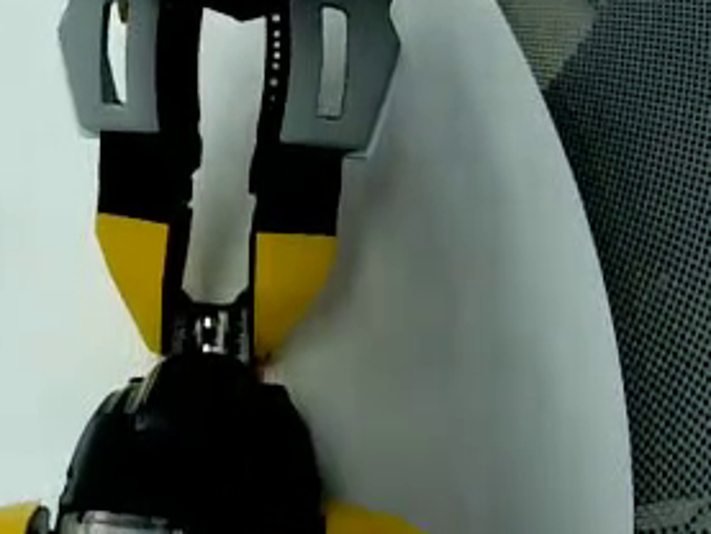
> Estimate how far from the lens the spot at 465,399 is. Measure in cm.
19 cm
> Which has the larger depth value, the spot at 19,450 or the spot at 50,147?
The spot at 50,147
> Camera distance of the spot at 468,327? Measure in cm.
20 cm
> Looking at this photo, what's the depth of the spot at 630,319? Measure in cm.
23 cm
> Estimate how far from the lens the spot at 553,296 is. Measure in cm.
21 cm
> how far apart the spot at 465,399 and the spot at 548,209
Measure in cm.
10 cm
